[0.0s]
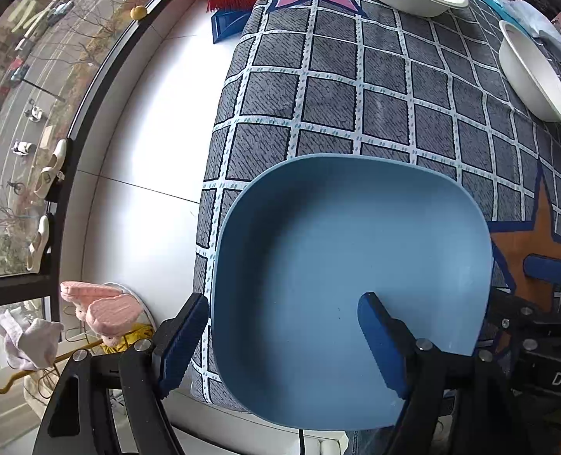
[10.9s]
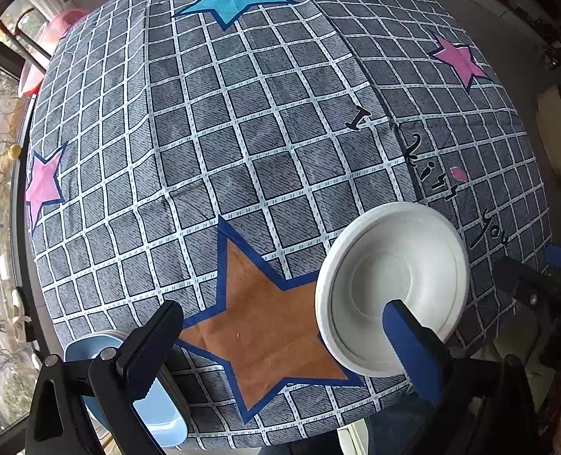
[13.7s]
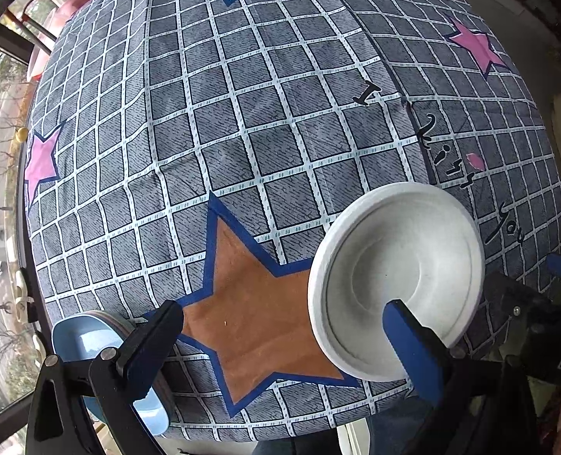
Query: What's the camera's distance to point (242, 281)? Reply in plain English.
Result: Depth: 200 millimetres.
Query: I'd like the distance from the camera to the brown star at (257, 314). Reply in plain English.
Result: Depth: 199 millimetres.
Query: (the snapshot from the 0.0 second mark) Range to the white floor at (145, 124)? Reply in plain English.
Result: Somewhere near 798 millimetres.
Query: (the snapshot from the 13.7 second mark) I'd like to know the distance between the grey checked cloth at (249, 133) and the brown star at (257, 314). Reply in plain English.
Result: Approximately 160 millimetres.
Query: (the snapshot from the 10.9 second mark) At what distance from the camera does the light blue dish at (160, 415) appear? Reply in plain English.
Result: Maybe 201 millimetres.
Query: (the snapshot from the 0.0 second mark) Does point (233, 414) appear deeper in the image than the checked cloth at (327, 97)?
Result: yes
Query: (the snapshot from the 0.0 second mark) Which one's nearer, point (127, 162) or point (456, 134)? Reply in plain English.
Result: It's point (456, 134).
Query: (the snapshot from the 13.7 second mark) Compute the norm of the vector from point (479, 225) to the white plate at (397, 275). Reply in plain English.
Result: ~122 millimetres
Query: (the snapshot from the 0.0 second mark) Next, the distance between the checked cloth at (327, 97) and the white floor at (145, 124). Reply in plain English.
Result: 939 millimetres
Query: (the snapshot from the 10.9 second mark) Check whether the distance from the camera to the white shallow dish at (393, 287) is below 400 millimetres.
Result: yes
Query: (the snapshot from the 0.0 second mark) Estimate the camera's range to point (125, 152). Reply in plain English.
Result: Somewhere near 802 millimetres.
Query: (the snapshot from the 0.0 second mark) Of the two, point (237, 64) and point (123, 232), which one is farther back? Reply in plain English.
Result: Point (123, 232) sits farther back.
